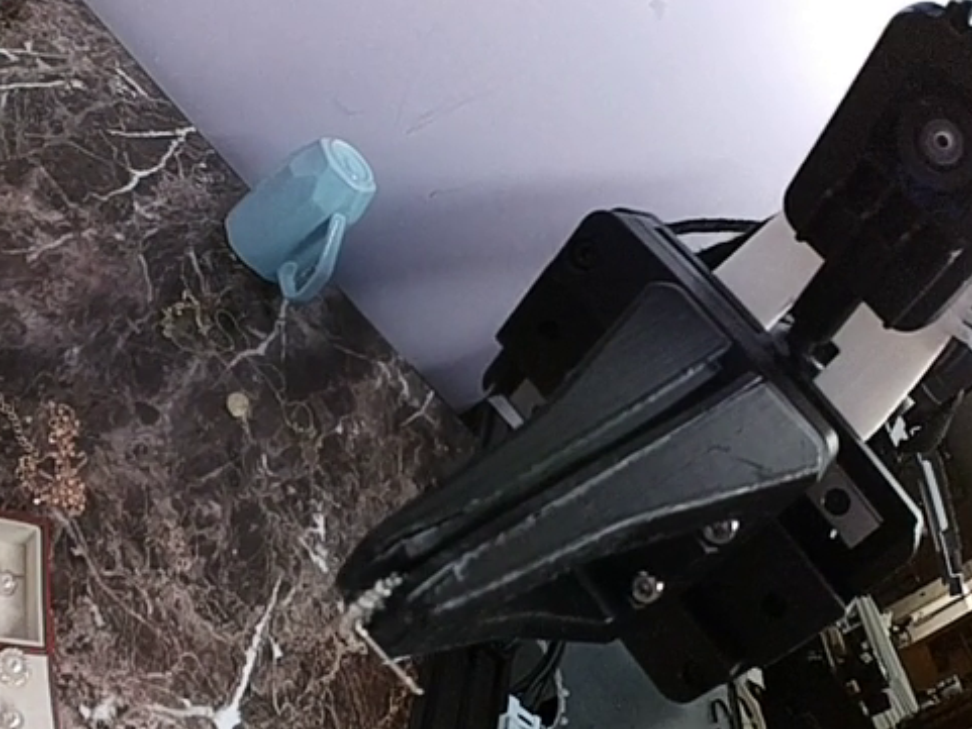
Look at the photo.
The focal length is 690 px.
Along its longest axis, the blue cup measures 124mm.
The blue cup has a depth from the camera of 507mm.
